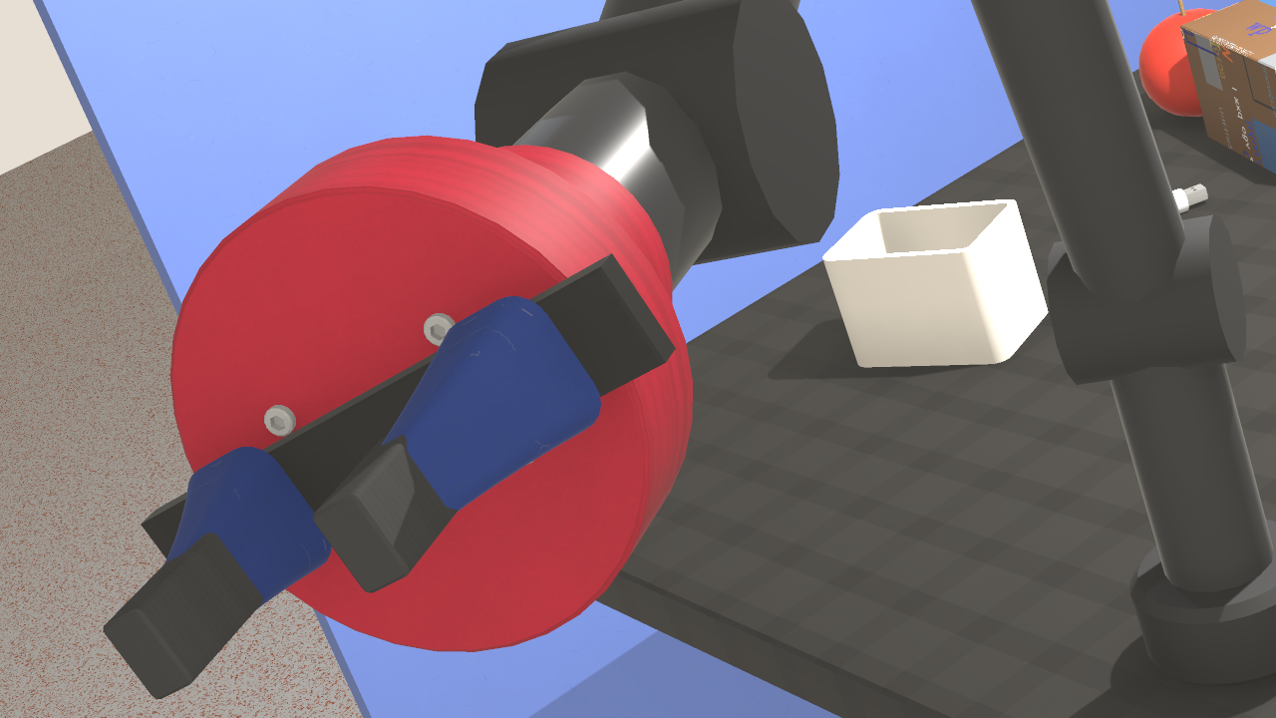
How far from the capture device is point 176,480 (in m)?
3.152

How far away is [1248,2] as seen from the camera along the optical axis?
1282 millimetres

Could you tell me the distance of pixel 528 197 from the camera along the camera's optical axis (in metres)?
0.332

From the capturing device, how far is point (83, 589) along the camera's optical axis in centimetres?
291.2

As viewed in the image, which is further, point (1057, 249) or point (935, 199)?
point (935, 199)

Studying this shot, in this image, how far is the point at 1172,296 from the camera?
0.768 meters

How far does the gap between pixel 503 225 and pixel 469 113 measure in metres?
1.204

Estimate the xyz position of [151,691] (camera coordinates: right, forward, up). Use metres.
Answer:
(-0.068, 0.310, -0.046)

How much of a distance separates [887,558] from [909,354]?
19.4 cm

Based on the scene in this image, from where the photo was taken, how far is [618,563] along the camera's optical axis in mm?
340

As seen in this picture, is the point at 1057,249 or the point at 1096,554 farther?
the point at 1096,554

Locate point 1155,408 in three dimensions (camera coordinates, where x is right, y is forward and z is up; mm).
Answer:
(185, 795, -18)

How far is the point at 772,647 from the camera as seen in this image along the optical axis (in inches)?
38.21

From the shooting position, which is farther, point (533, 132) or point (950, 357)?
point (950, 357)

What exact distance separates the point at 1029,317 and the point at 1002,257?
4.0 centimetres

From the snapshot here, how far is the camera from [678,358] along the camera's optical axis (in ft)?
1.128

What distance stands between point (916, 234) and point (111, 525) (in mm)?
2104
